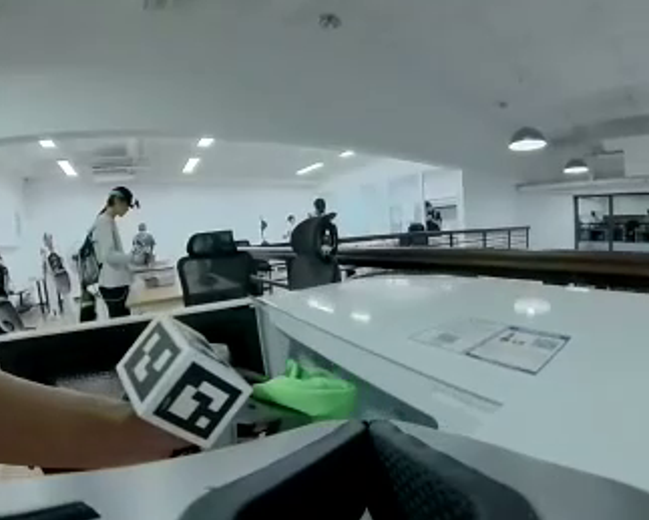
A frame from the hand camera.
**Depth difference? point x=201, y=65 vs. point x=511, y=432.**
Roughly 2.68 metres.

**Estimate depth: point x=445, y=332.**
Roughly 0.21 metres.

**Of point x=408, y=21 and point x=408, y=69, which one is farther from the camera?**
Point x=408, y=69.

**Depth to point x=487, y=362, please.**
Roughly 0.15 metres.

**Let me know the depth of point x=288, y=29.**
Roughly 2.96 metres.

